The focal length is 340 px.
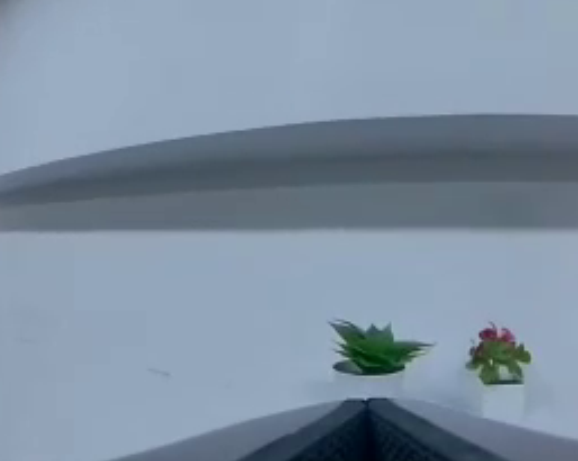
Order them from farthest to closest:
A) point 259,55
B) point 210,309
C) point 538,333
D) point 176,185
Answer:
point 176,185
point 210,309
point 259,55
point 538,333

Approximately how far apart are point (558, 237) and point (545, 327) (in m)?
0.178

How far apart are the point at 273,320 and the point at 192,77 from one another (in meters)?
0.548

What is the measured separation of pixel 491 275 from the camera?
21.91 inches

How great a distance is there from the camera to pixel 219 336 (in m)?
0.747

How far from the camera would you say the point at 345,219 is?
0.689m

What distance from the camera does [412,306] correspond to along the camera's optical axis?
604 mm

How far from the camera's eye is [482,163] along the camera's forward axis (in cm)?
59.6

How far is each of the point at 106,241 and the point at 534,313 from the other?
3.484 ft

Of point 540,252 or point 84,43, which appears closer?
point 540,252

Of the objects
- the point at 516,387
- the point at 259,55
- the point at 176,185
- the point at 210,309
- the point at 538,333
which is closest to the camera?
the point at 516,387

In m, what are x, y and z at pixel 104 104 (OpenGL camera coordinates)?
(-0.476, 0.314, -0.819)

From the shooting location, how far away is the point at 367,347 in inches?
18.08

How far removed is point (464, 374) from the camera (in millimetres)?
544

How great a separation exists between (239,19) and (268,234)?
48.9 cm

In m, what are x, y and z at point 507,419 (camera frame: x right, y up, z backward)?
(0.320, -0.294, -0.404)

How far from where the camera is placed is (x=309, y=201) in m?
0.727

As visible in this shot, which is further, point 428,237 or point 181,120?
point 181,120

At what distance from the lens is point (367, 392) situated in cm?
42.9

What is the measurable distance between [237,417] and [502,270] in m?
0.631

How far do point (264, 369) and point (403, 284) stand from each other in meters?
0.342

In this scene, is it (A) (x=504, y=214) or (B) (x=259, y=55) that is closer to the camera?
(A) (x=504, y=214)

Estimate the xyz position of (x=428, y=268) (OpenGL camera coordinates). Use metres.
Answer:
(0.264, -0.074, -0.606)
